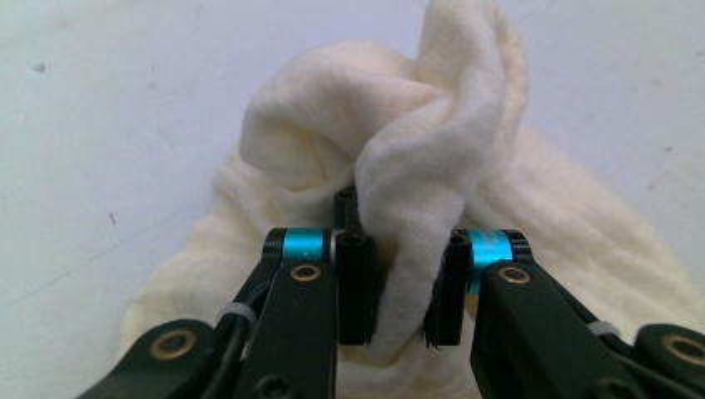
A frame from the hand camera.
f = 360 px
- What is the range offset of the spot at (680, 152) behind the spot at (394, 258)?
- 81 millimetres
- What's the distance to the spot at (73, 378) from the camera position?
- 110 millimetres
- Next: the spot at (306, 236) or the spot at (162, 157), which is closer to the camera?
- the spot at (306, 236)
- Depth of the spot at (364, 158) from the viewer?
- 83 millimetres
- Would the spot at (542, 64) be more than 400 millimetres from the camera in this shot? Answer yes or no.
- no
